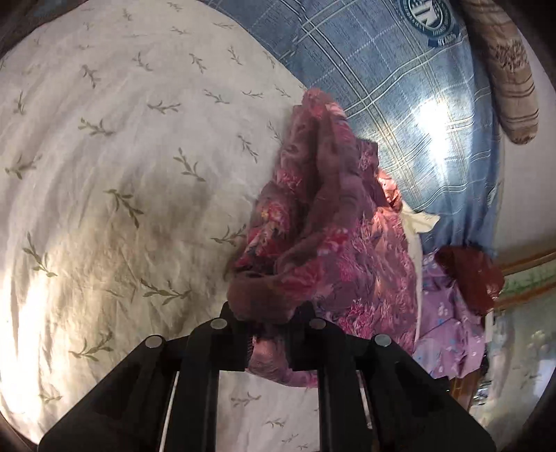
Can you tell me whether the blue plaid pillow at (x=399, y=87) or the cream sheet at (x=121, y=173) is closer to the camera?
That's the cream sheet.
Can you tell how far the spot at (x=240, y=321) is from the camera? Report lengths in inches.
I'd estimate 3.3 inches.
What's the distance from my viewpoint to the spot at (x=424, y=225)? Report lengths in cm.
Its depth is about 41.9 centimeters.
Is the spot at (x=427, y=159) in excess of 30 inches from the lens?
no
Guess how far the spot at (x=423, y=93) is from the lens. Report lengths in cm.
Its depth is about 23.0 centimeters.
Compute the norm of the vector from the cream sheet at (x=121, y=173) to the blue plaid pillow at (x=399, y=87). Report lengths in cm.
Straight line: 37.0 centimeters.
